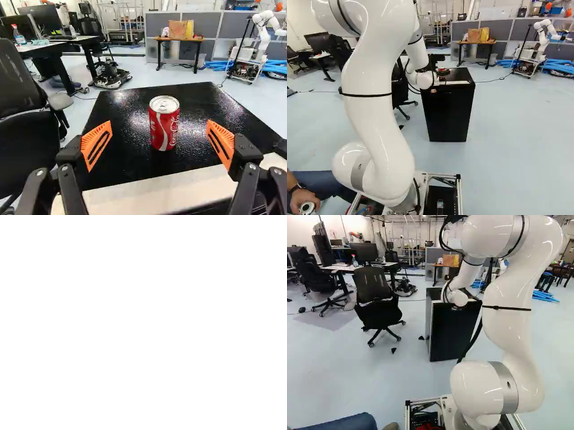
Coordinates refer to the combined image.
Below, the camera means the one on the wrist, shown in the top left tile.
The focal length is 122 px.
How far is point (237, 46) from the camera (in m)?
2.329
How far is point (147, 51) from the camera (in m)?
3.296
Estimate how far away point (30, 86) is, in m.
0.674
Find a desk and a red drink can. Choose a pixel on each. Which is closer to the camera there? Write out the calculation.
Desk: pixel (57, 46), depth ~ 147.2 cm
Red drink can: pixel (165, 126), depth ~ 21.1 cm
Depths: 21.1 < 147.2
Closer: red drink can
